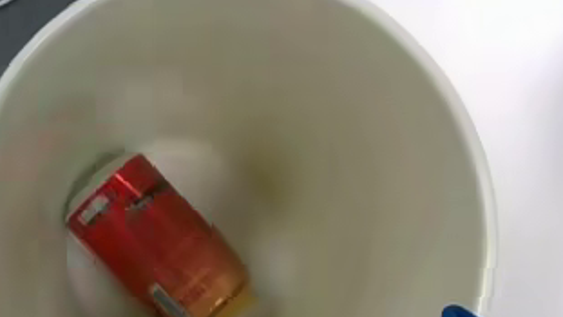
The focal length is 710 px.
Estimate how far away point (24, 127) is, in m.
0.311
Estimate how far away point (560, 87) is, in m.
0.571
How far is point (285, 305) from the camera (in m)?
0.477
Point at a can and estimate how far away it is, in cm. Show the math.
Location: (156, 245)
Endpoints: (124, 284), (198, 213)
Size in pixels = √((198 - 124)² + (284 - 213)²) = 103 px
True size ≈ 7.0 cm
Depth = focal length · true size / size in pixels = 710 · 7.0 / 103 = 48.3 cm
